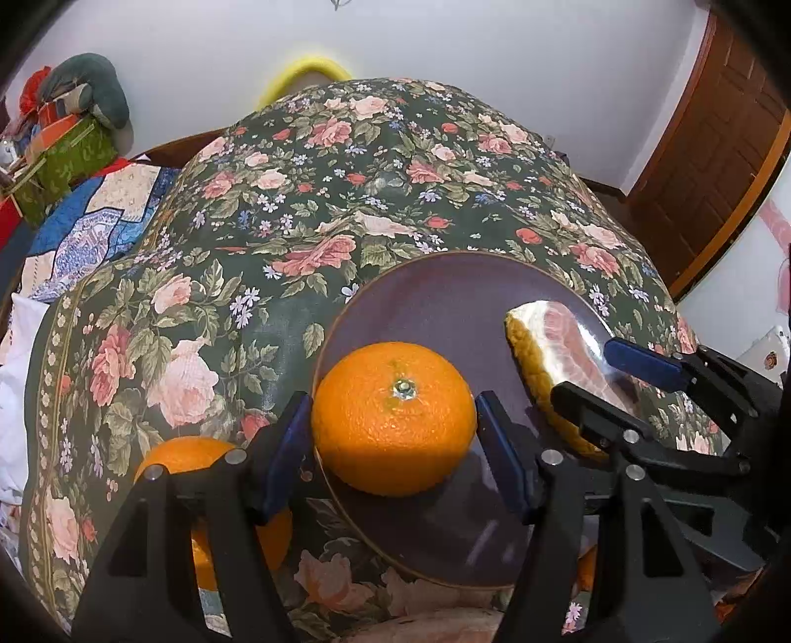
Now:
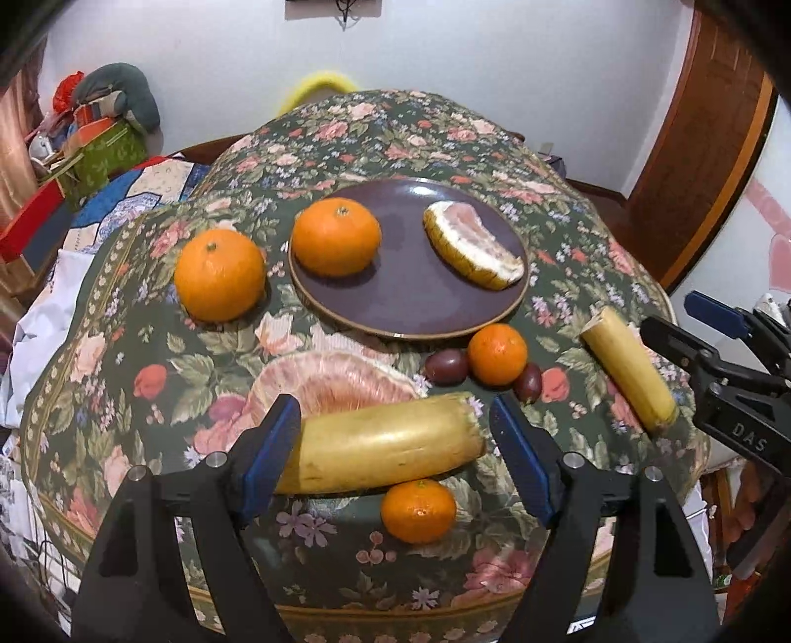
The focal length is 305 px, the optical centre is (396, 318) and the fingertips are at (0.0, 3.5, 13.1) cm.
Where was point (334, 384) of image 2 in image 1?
out of view
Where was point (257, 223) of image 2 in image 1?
[241, 354]
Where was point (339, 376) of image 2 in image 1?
out of view
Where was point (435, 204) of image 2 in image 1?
[524, 309]
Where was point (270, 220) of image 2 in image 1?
[262, 346]
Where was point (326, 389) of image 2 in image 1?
out of view
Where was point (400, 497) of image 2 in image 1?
out of view
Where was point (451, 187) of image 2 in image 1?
[528, 262]
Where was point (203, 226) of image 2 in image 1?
[153, 354]
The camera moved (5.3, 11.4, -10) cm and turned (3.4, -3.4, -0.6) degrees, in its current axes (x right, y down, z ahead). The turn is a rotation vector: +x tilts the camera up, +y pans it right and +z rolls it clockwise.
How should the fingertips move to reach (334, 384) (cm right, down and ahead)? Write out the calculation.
Match in image 1: out of view, so can't triangulate
Estimated depth ≈ 15.3 cm
Right of the camera = (x - centre x) * depth / focal length = (334 - 396) * 15.3 / 305 = -3.1 cm
Down from the camera = (y - centre y) * depth / focal length = (384 - 318) * 15.3 / 305 = 3.3 cm
Offset = (right, down, depth) - fingertips = (-3.1, 3.3, 15.3) - (0.0, 3.5, 13.1) = (-3.1, -0.2, 2.2) cm
Between the fingers? no
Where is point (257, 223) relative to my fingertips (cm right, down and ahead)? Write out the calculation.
Match in image 1: (241, 354)
Lens distortion: too large to triangulate
Estimated depth ≈ 24.8 cm
Right of the camera ≈ -12.6 cm
Down from the camera ≈ -8.7 cm
Offset = (right, down, depth) - fingertips = (-12.6, -8.7, 24.8) - (0.0, 3.5, 13.1) = (-12.6, -12.2, 11.7) cm
Between the fingers? no
